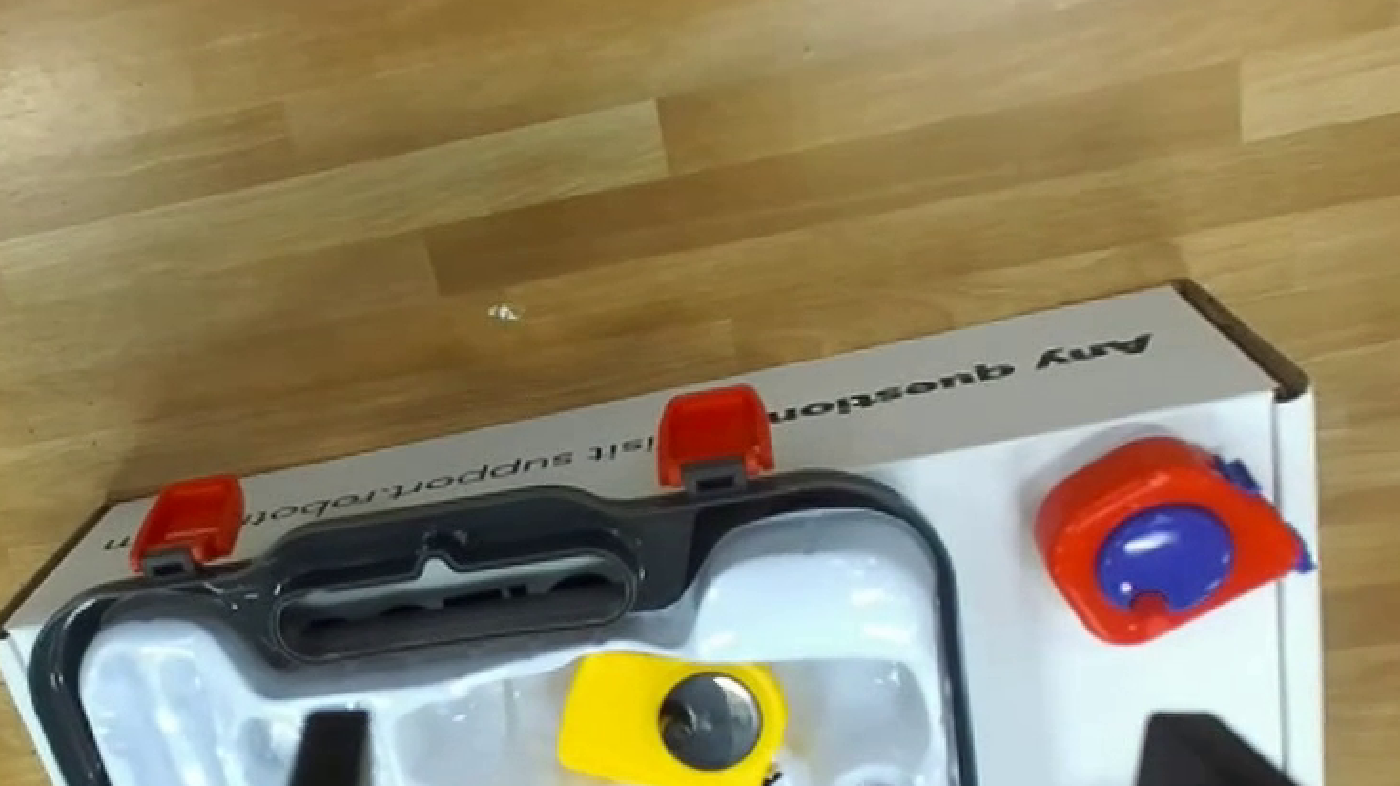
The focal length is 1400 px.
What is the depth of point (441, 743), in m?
0.434
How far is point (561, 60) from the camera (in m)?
0.483
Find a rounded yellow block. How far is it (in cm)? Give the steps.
Position in the image: (636, 723)
Opposite edges: (565, 696), (781, 746)
Size in pixels = √((781 - 565)² + (746 - 696)²) = 222 px
True size ≈ 6.5 cm
Distance = focal length · true size / size in pixels = 1400 · 6.5 / 222 = 41.0 cm
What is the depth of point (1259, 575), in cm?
38.3
